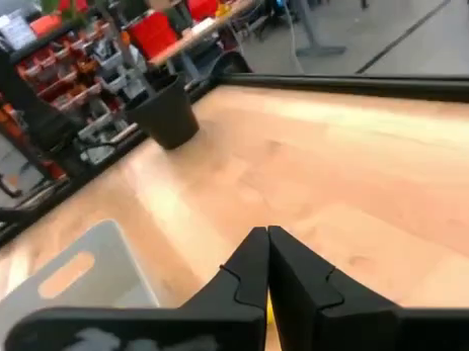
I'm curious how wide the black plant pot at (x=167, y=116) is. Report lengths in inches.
Approximately 3.8 inches.
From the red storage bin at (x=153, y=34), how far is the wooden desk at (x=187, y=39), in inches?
Best guess: 10.4 inches.
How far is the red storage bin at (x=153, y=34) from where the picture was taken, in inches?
The red storage bin at (x=153, y=34) sits about 94.5 inches away.
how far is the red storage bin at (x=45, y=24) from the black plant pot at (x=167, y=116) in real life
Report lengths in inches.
I'd say 82.7 inches.
